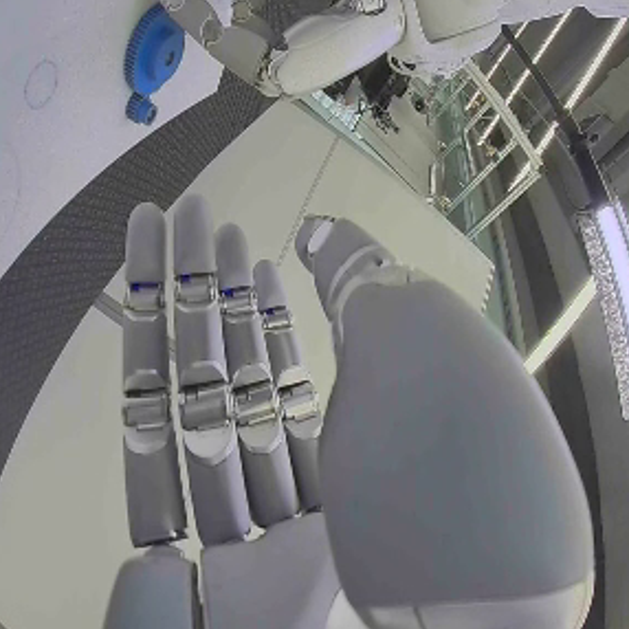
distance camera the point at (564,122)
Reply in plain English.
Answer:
The z-distance from the camera to the point at (564,122) is 501 mm.
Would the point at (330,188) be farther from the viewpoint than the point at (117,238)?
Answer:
Yes
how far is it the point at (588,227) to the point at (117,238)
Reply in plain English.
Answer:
The Euclidean distance from the point at (588,227) to the point at (117,238) measures 842 mm.
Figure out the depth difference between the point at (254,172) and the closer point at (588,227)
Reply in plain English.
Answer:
Along the viewing axis, the point at (254,172) lies beyond the point at (588,227) by 659 mm.
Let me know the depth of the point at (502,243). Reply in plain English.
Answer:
Looking through the camera, the point at (502,243) is about 2593 mm away.
